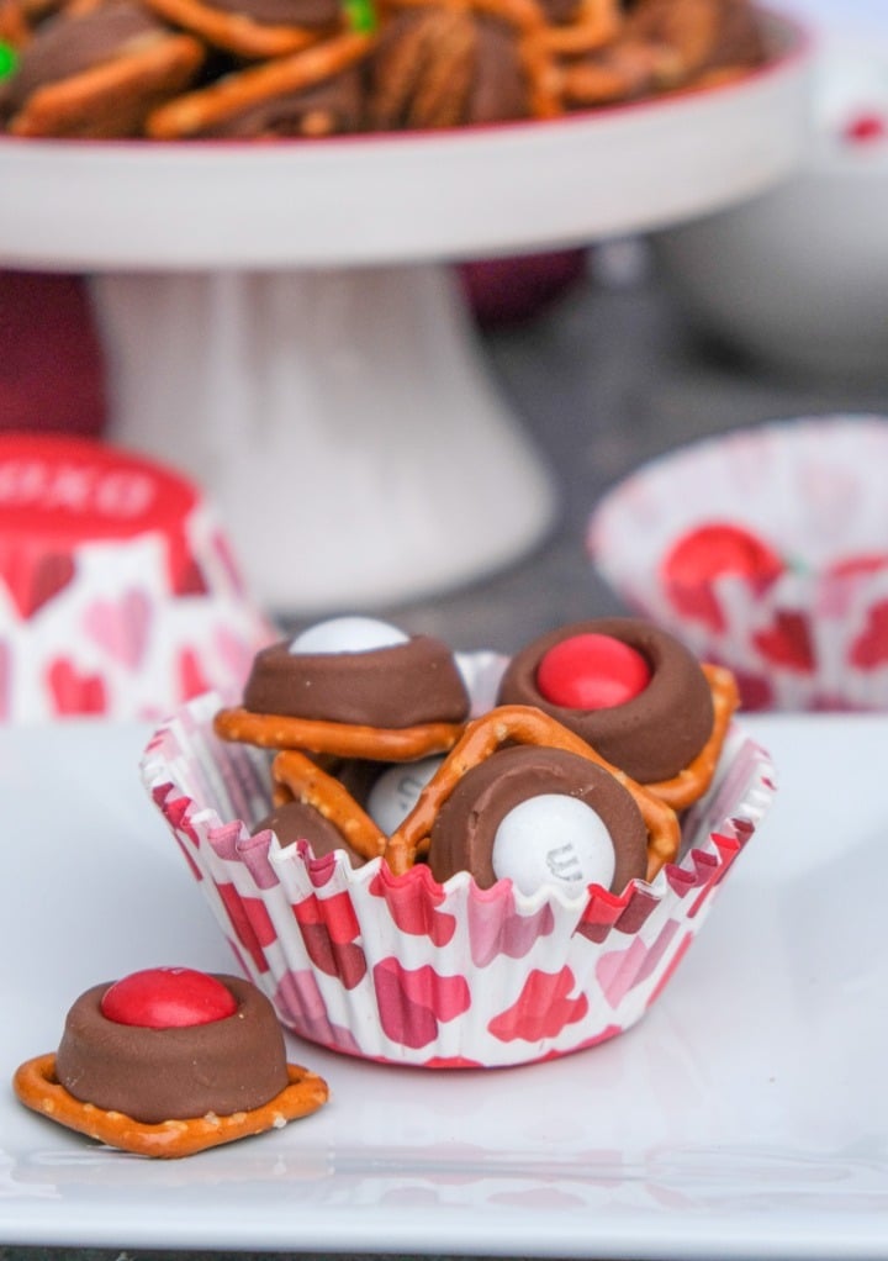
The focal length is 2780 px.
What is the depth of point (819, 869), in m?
0.34
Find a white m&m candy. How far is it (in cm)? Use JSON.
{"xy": [553, 845], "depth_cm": 28.6}
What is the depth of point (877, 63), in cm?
74.4
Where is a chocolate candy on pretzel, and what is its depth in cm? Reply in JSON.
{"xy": [169, 1066], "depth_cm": 27.7}
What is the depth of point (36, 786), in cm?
35.3
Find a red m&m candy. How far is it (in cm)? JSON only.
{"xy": [168, 998], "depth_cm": 28.4}
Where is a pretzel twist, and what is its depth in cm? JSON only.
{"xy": [338, 735], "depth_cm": 29.9}
